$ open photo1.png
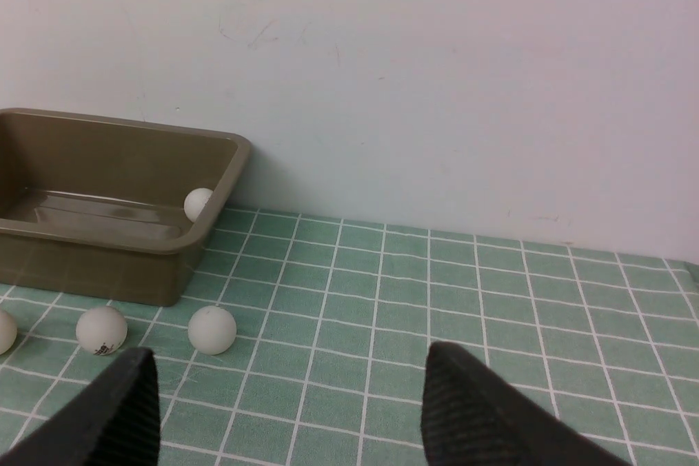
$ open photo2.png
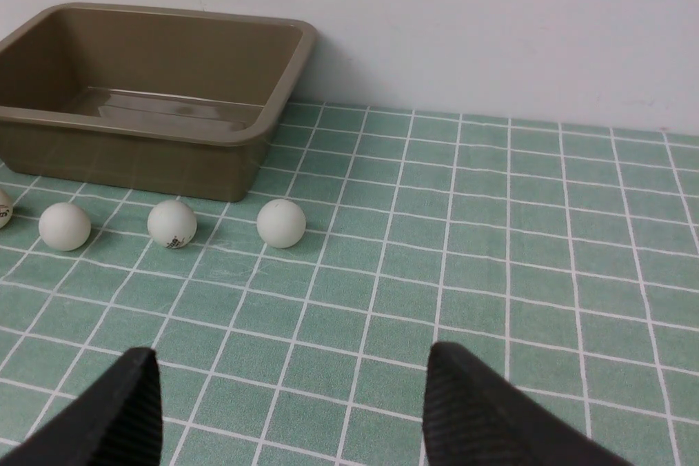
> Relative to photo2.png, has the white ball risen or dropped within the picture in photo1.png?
Dropped
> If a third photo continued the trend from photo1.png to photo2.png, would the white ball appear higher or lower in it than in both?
Higher
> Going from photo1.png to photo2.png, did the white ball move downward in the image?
No
